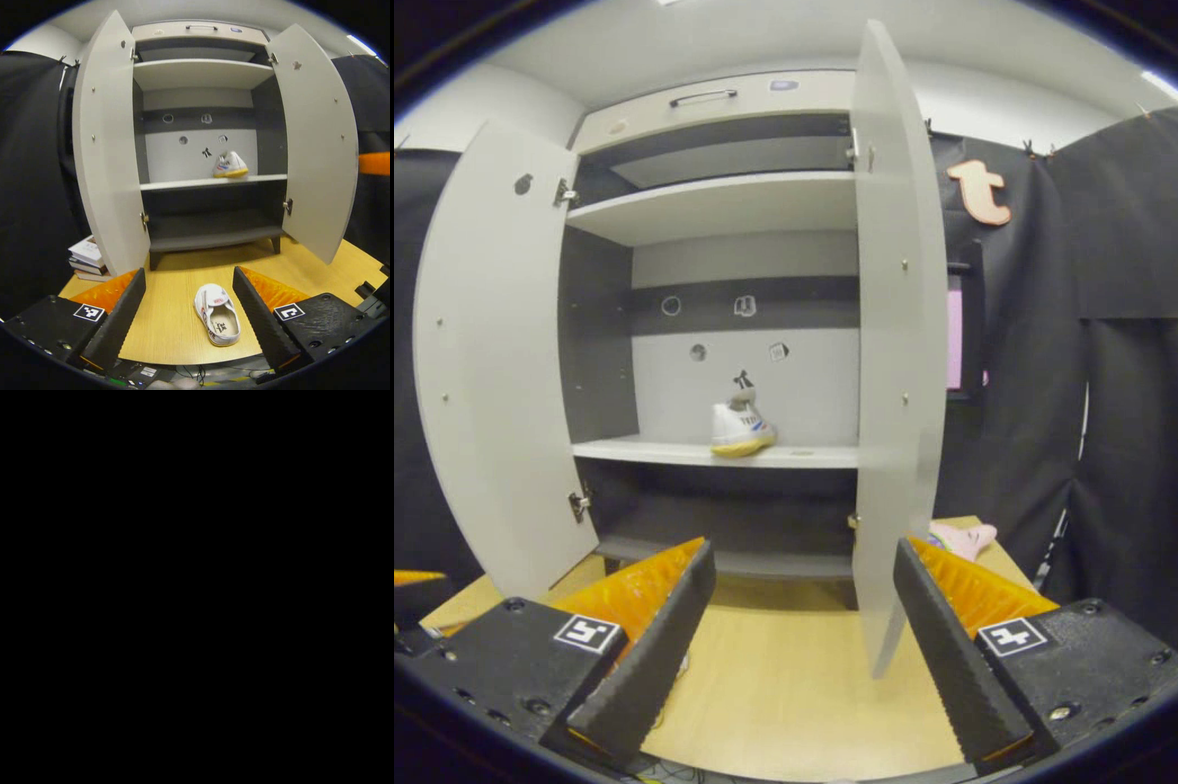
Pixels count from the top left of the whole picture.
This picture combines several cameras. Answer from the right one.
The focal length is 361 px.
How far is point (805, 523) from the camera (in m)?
0.694
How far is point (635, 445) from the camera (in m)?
0.538
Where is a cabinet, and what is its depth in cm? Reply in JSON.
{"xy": [710, 273], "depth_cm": 65.0}
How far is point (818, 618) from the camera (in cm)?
48.4
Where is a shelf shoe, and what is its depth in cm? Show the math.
Location: (741, 429)
Edges: (710, 442), (762, 414)
Apparent size = sqrt((762 - 710)^2 + (442 - 414)^2) = 59 px
Real size ≈ 8.0 cm
Depth = focal length * real size / apparent size = 361 * 8.0 / 59 = 48.9 cm
